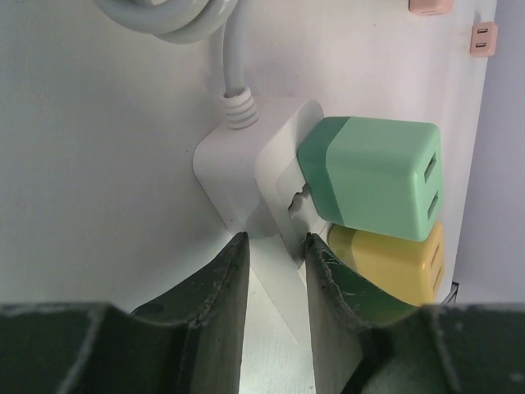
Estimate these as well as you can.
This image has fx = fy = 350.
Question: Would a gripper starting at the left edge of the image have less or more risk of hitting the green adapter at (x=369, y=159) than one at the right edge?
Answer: less

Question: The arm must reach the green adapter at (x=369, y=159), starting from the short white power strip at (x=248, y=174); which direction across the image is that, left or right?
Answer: right

